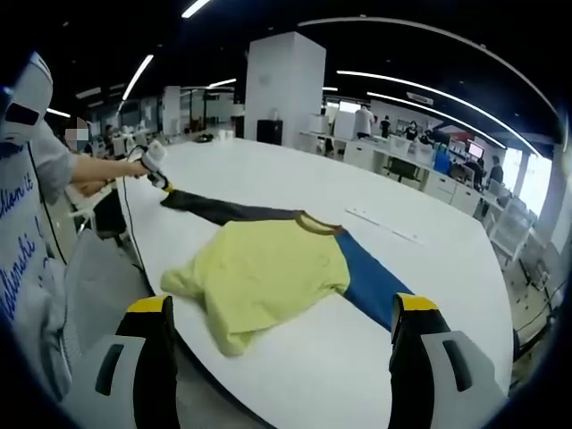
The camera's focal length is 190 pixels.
- measured depth of point (387, 103): 16.6 feet
- further back: point (139, 287) or point (395, 179): point (395, 179)
- depth reading for point (177, 230): 1.5 feet
- closer: point (416, 174) or point (360, 279): point (360, 279)
